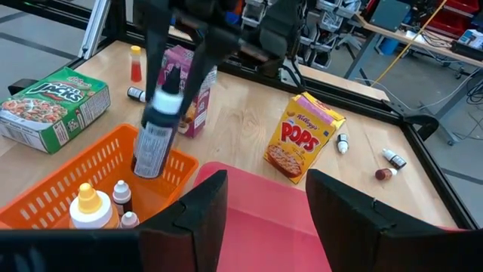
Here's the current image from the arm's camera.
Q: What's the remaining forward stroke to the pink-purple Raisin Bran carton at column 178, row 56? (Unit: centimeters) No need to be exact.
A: 25
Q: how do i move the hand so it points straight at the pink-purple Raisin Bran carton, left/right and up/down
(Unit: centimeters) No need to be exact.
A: left: 10; up: 4
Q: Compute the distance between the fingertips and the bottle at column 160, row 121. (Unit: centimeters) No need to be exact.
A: 14
